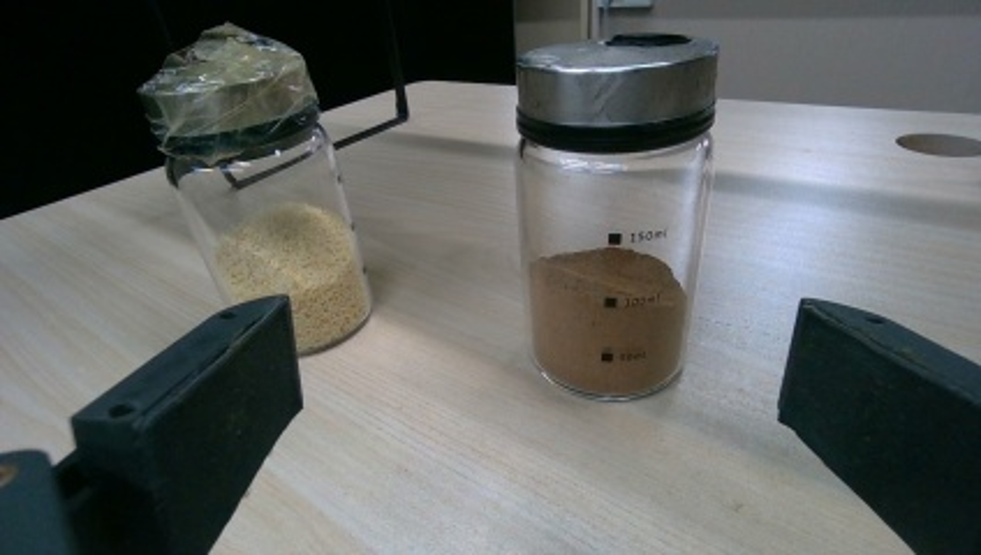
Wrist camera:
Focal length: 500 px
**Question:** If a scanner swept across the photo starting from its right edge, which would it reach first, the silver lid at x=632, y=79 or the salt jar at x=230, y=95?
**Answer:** the silver lid

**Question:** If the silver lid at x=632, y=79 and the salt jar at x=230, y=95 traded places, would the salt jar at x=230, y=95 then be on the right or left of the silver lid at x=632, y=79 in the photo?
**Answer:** right

